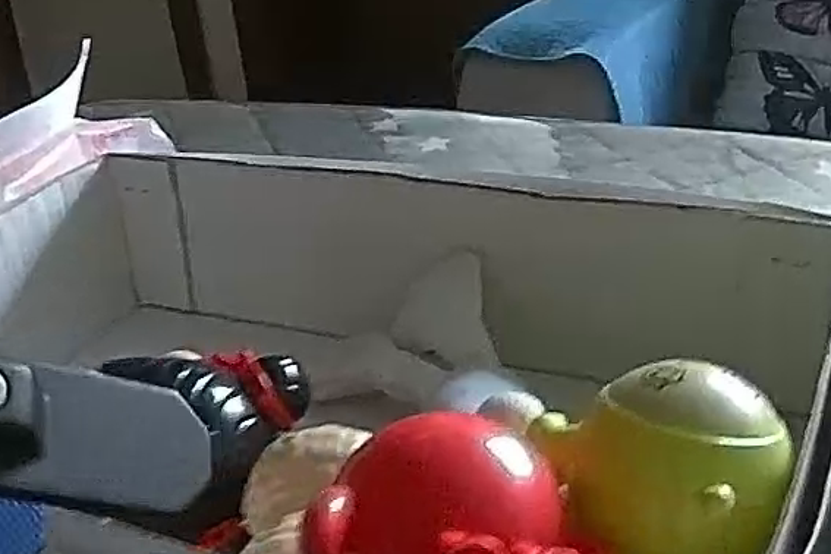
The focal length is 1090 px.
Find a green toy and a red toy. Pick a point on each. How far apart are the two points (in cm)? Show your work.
Green toy: pixel (673, 472), depth ≈ 20.3 cm
Red toy: pixel (444, 518), depth ≈ 19.2 cm
Gap across the image ≈ 4.5 cm
Depth gap = 20.3 - 19.2 = 1.1 cm
Straight-line distance = √(gap across the image² + depth gap²) = √(4.5² + 1.1²) = 4.6 cm
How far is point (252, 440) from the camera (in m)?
0.284
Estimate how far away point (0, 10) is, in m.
2.853
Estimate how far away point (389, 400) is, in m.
0.345
